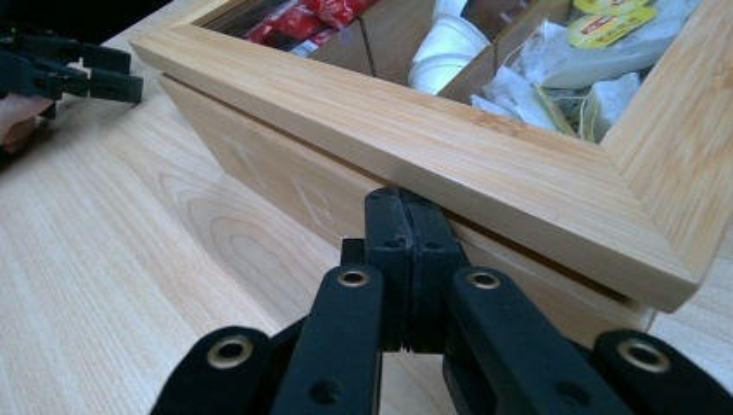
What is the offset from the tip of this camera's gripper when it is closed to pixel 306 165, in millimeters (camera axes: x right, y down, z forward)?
(-29, -21, 18)

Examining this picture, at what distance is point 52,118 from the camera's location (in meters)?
0.36

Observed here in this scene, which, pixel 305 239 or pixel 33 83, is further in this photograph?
pixel 33 83

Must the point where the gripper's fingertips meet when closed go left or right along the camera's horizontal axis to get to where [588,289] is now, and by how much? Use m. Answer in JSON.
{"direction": "right", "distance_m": 0.035}

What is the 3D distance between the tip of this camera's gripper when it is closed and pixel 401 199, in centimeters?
2.3

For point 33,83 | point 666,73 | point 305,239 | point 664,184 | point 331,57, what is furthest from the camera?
point 33,83

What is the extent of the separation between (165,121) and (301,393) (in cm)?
32.7

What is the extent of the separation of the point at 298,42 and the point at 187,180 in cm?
13.4

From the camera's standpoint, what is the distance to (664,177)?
70mm

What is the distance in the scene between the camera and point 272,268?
0.641 ft

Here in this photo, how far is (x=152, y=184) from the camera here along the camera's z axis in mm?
265

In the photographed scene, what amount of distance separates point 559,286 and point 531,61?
4.00 inches

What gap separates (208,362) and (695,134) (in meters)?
0.10

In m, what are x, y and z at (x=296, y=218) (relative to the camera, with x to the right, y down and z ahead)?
(-0.038, 0.006, 0.206)

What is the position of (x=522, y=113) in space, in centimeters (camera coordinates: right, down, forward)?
(4.9, -2.9, 11.7)

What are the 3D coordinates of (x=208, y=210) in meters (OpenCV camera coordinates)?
(-0.098, 0.002, 0.234)

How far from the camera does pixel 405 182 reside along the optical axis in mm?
90

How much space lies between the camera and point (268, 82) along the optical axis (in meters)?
0.12

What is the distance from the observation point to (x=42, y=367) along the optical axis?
0.626 ft

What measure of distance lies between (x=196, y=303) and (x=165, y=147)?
6.02 inches

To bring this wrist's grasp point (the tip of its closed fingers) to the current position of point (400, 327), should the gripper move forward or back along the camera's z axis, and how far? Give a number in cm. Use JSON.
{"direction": "back", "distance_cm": 3.2}

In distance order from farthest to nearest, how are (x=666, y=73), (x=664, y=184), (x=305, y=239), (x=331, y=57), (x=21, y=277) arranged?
(x=21, y=277)
(x=305, y=239)
(x=331, y=57)
(x=666, y=73)
(x=664, y=184)

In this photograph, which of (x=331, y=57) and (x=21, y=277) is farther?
(x=21, y=277)

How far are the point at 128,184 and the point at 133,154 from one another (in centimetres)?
3.6

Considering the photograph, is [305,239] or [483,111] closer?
[483,111]

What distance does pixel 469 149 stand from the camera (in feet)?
0.27

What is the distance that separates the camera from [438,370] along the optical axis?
5.74 inches
